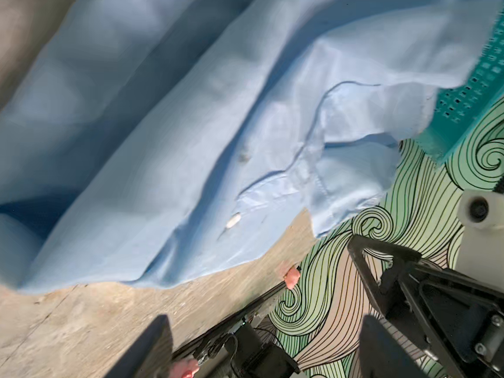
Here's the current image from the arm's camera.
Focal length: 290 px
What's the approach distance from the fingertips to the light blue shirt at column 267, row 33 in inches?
~1.6 inches
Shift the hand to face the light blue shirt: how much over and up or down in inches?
0.1 inches to the right, 3.1 inches up
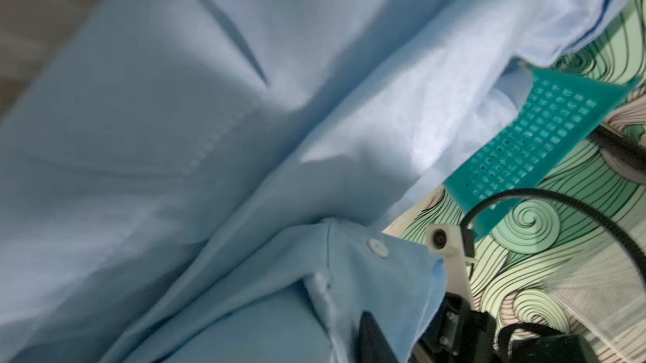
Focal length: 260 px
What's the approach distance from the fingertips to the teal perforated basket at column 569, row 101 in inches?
~10.3 inches
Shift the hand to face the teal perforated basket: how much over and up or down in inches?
12.1 inches to the right, 0.7 inches up
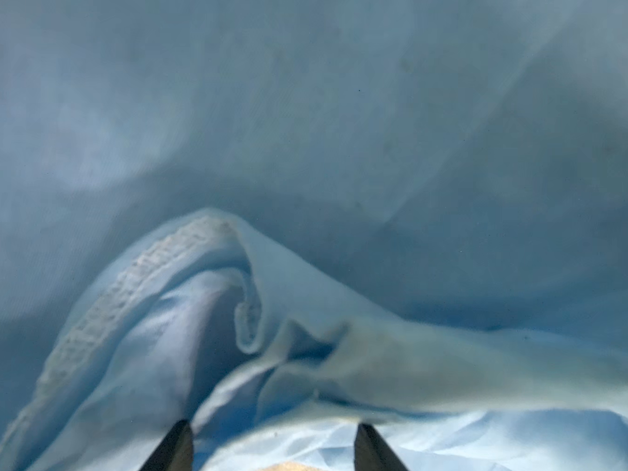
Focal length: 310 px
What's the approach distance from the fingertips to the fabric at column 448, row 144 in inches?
~0.9 inches
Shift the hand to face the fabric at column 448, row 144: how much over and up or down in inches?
1.8 inches to the right, 3.0 inches up
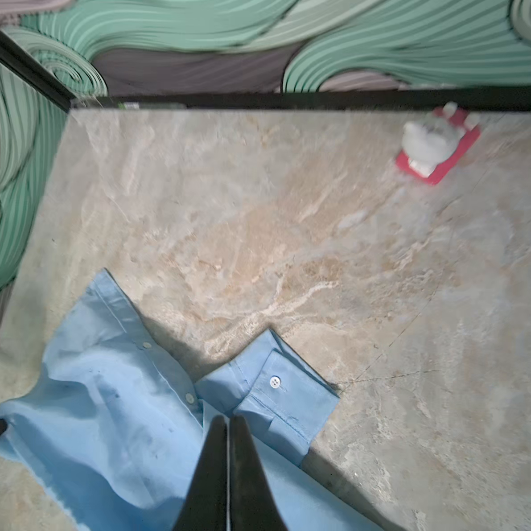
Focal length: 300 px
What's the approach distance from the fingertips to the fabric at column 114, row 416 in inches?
~7.6 inches
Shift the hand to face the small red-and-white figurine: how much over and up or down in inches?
6.9 inches to the right, 2.3 inches up
